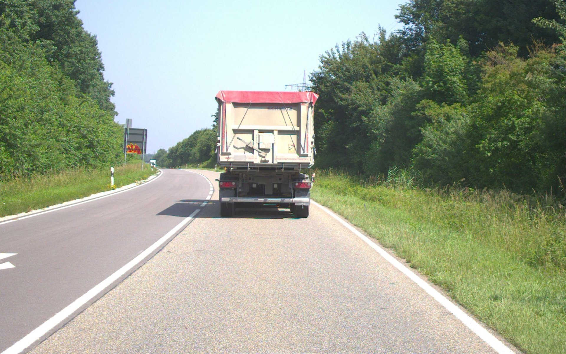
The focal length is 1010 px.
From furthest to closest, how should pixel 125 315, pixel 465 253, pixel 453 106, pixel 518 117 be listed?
pixel 453 106 → pixel 518 117 → pixel 465 253 → pixel 125 315

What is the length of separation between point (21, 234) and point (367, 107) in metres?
44.0

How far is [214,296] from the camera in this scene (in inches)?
453

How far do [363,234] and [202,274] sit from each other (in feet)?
26.8

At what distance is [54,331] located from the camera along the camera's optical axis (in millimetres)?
8991

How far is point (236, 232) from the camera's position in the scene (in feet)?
71.4

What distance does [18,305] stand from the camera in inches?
414

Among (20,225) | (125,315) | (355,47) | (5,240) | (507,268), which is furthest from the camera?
(355,47)

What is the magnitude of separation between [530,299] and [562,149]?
14.5m

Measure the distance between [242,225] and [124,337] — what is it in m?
15.2

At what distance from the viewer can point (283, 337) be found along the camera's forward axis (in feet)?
28.8

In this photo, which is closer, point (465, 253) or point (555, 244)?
point (555, 244)

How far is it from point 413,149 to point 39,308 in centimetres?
3982

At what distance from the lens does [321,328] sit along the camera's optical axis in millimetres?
9363

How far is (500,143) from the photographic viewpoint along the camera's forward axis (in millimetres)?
28670

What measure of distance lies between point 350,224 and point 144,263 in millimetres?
10694

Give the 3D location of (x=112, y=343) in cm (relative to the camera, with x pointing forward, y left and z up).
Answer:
(849, 142, -142)

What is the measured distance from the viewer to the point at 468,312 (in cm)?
1053

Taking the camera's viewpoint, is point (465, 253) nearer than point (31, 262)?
No

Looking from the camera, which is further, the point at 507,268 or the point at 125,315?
the point at 507,268

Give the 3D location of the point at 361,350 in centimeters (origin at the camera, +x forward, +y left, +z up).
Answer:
(831, -66, -144)

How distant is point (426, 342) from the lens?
8716mm

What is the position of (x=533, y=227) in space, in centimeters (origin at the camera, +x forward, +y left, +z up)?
(1867, -466, -99)
